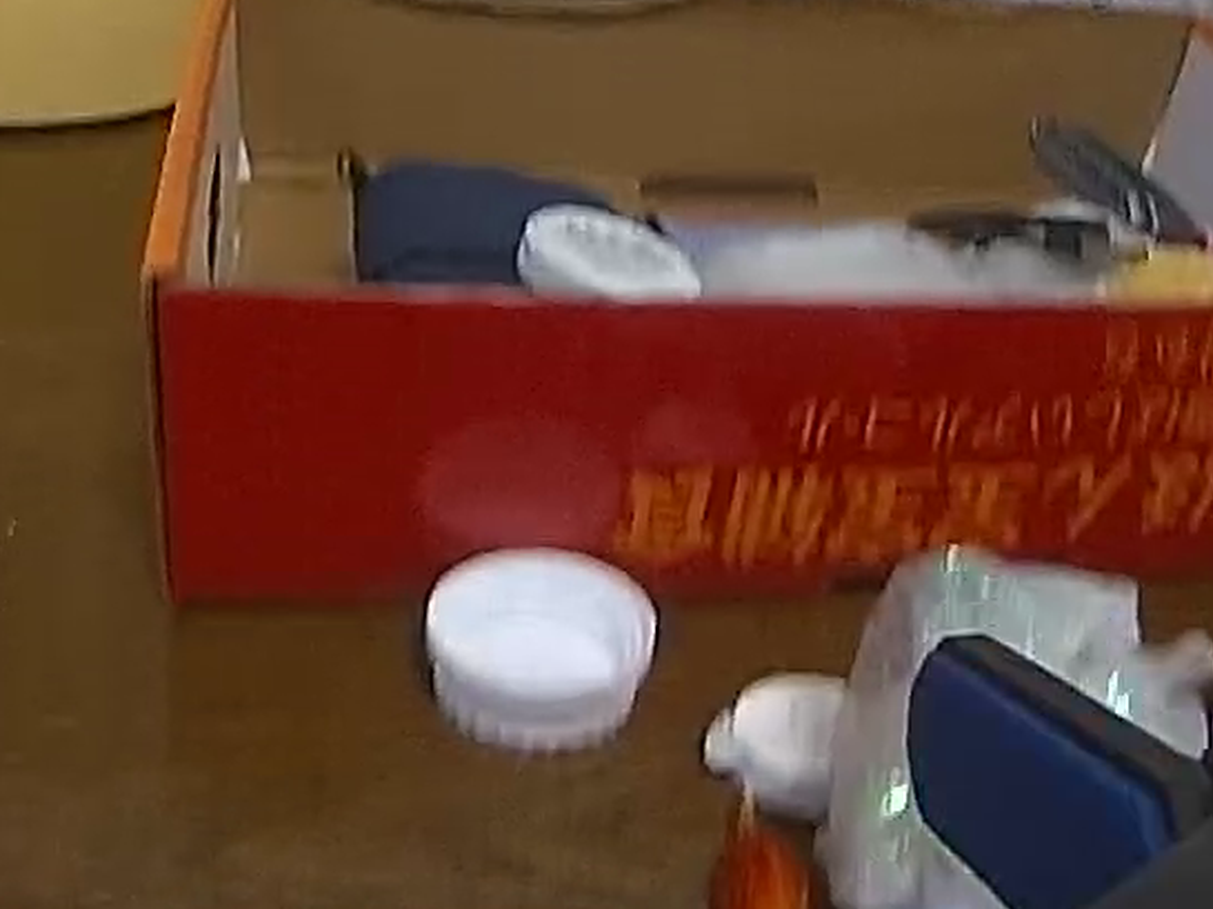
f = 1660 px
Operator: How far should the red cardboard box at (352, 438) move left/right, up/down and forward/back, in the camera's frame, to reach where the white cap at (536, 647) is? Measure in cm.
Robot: right: 3.3 centimetres, then down: 3.5 centimetres, then back: 1.6 centimetres
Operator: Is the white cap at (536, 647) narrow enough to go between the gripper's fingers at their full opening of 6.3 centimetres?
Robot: yes
